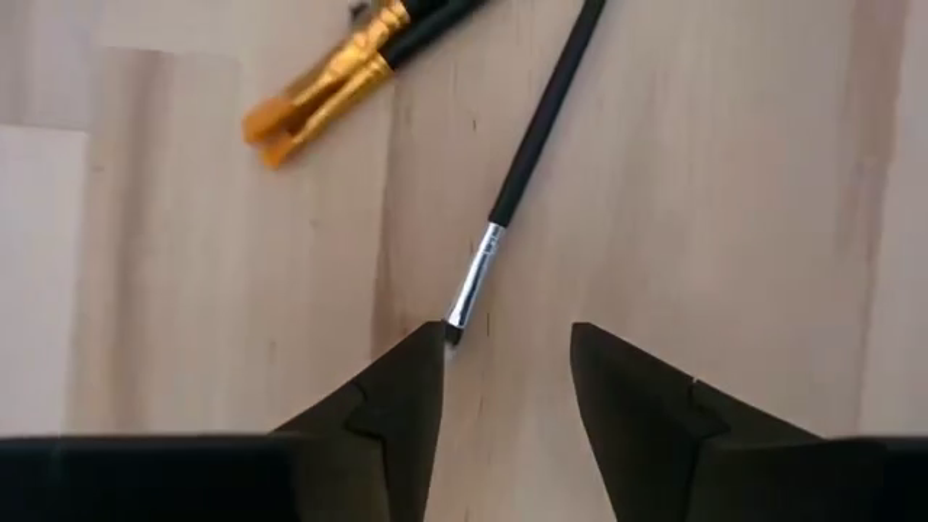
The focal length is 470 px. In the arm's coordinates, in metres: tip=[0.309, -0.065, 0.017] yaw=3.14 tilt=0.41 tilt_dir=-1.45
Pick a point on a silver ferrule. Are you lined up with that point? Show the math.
Silver ferrule: at (466, 302)
Spot straight below the gripper: (507, 335)
Offset right in the image ≈ -0.012 m
Offset up in the image ≈ 0.010 m
Image right, in the arm's axes = (cos(yaw), sin(yaw)) = (cos(3.14), sin(3.14)) = (-1.000, 0.002)
Image up, in the arm's axes = (-sin(yaw), cos(yaw)) = (-0.002, -1.000)
Move = offset right * image right + offset up * image up = -0.012 * (-1.000, 0.002) + 0.010 * (-0.002, -1.000) = (0.012, -0.010) m
Goal = tip + move = (0.309, -0.065) + (0.012, -0.010) = (0.321, -0.075) m
Length of the move = sqrt(0.012^2 + (-0.010)^2) = 0.016 m
Lined up (within 0.02 m)? 0.016 < 0.02, so yes
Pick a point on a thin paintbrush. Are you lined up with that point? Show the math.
Thin paintbrush: at (582, 34)
Spot straight below the gripper: (507, 335)
Offset right in the image ≈ 0.023 m
Offset up in the image ≈ 0.087 m
Image right, in the arm's axes = (cos(yaw), sin(yaw)) = (cos(3.14), sin(3.14)) = (-1.000, 0.002)
Image up, in the arm's axes = (-sin(yaw), cos(yaw)) = (-0.002, -1.000)
Move = offset right * image right + offset up * image up = 0.023 * (-1.000, 0.002) + 0.087 * (-0.002, -1.000) = (-0.023, -0.087) m
Goal = tip + move = (0.309, -0.065) + (-0.023, -0.087) = (0.286, -0.152) m
Length of the move = sqrt((-0.023)^2 + (-0.087)^2) = 0.090 m
Lined up (within 0.02 m)? 0.090 >= 0.02, so no
